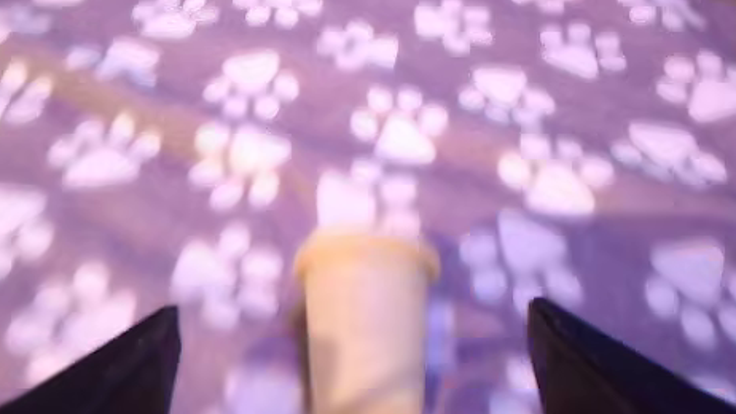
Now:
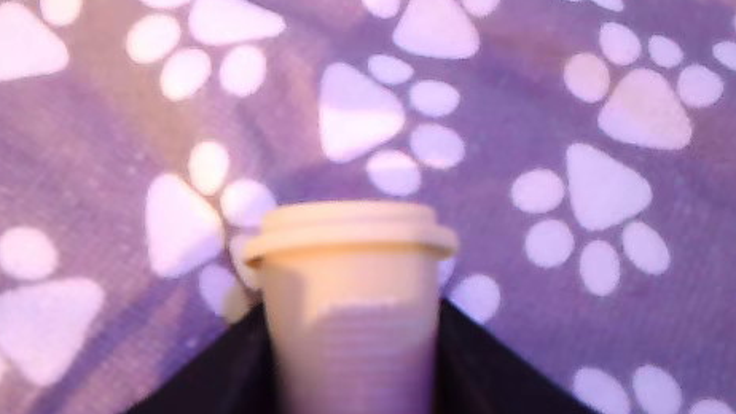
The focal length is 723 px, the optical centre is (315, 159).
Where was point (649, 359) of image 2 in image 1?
hidden
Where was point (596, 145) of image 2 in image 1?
[521, 213]
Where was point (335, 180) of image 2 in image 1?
hidden
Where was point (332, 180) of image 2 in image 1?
hidden
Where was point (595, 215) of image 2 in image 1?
[520, 260]
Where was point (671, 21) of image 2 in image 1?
[577, 132]
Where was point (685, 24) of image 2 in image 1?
[589, 134]
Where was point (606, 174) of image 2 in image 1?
[528, 233]
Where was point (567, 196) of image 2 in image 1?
[500, 248]
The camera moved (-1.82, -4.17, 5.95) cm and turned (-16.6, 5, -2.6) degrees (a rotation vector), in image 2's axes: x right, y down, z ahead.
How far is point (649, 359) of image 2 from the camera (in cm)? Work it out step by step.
Match in image 1: hidden, so can't triangulate
Estimated depth ≈ 14.0 cm
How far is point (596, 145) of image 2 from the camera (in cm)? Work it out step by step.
Match in image 1: (521, 213)
Lens distortion: small
With the camera's turn undone = (521, 213) rotated by (16.6, -5, 2.6) degrees = (459, 10)
Shift in x = 459 - 596 = -137 px
Pixels from centre = 459 - 315 = 144 px
Depth = (focal length · move right - pixels from centre · move ahead) / shift = (723 · (-1.82) - 144 · 5.95) / (-137) = (-1315.86 - 856.8) / (-137) = -2172.66 / (-137) = 15.9 cm
